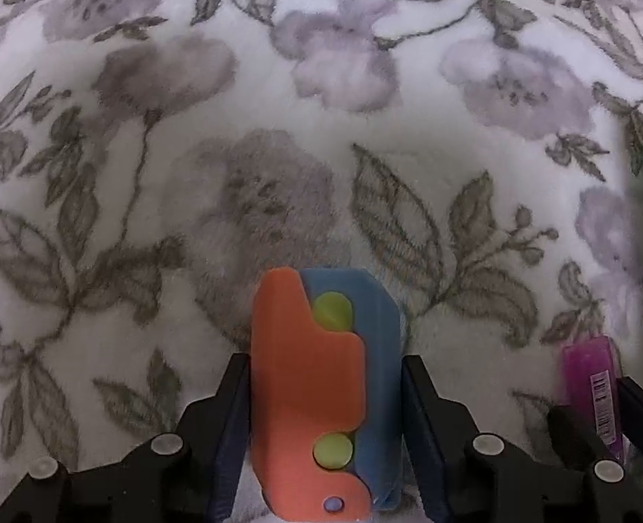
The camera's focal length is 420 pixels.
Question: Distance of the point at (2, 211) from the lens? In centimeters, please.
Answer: 13.6

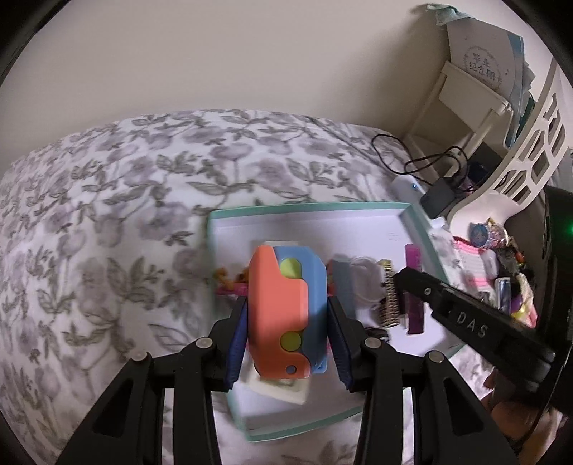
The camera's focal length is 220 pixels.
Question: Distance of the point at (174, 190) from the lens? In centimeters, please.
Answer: 26.5

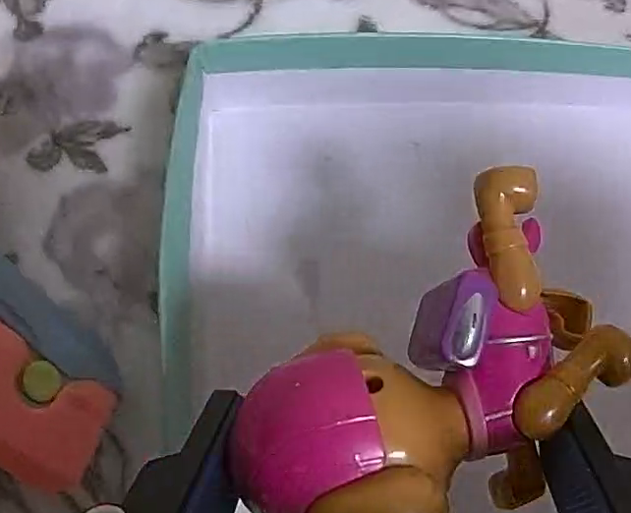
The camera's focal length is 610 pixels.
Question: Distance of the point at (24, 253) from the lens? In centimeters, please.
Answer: 17.3

